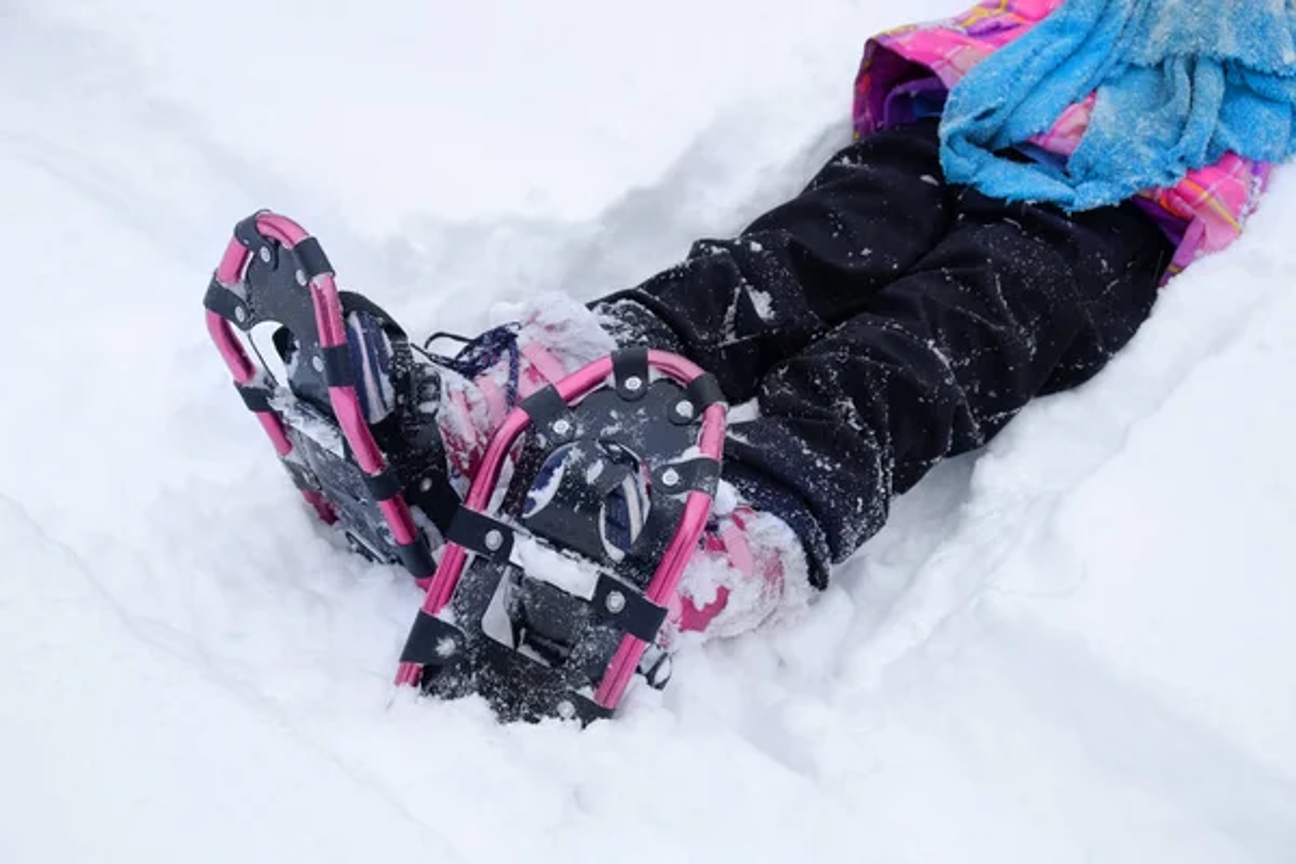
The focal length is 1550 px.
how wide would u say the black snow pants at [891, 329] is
About 0.29 m across.

